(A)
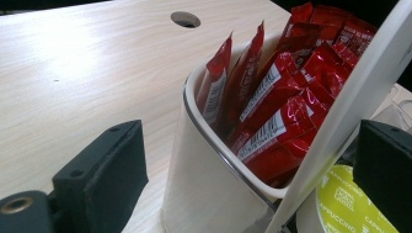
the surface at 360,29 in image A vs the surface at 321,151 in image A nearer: the surface at 321,151 in image A
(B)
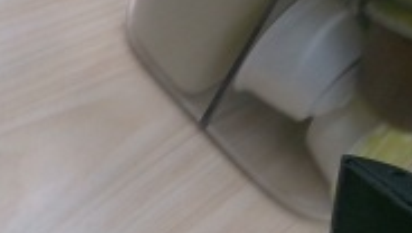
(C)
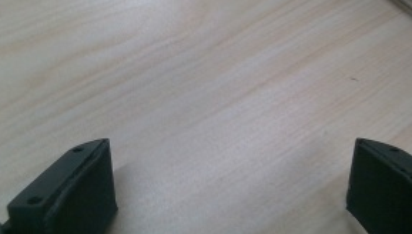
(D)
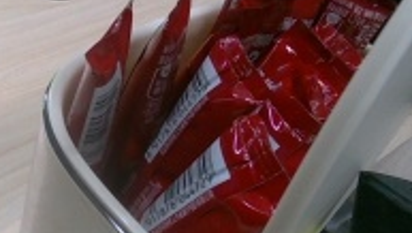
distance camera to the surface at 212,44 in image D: 14.1 centimetres
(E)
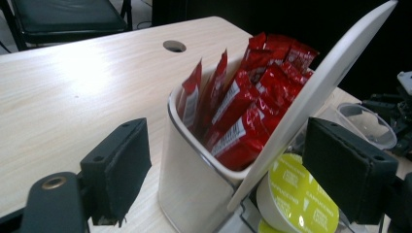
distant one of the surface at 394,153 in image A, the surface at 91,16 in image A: the surface at 91,16 in image A
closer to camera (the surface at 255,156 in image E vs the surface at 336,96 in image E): the surface at 255,156 in image E
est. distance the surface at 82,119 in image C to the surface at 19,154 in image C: 2.5 centimetres
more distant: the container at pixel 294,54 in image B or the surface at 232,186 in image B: the surface at 232,186 in image B
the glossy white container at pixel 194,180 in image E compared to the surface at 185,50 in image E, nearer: the glossy white container at pixel 194,180 in image E
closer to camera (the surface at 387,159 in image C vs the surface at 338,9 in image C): the surface at 387,159 in image C
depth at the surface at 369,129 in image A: 7.4 centimetres
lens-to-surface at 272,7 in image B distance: 17.0 centimetres
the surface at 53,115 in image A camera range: 25.8 centimetres
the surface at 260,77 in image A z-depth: 14.5 centimetres
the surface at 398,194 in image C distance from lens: 6.4 centimetres
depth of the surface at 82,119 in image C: 11.6 centimetres
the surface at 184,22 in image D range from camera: 13.1 centimetres
